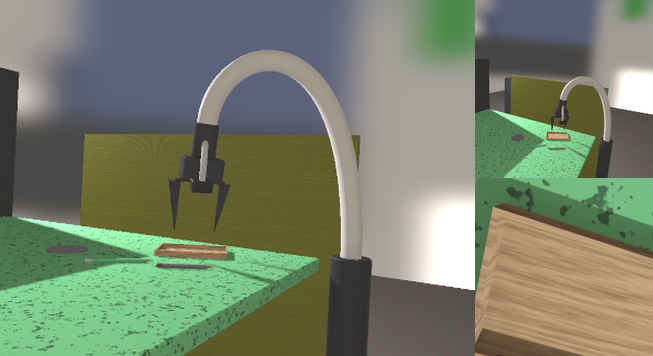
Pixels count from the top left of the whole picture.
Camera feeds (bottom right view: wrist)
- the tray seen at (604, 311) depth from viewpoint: 173 mm
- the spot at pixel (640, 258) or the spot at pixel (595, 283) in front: the spot at pixel (640, 258)
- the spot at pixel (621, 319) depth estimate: 172 mm
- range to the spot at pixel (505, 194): 161 mm
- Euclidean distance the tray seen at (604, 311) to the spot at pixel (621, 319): 13 mm
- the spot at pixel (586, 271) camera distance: 164 mm
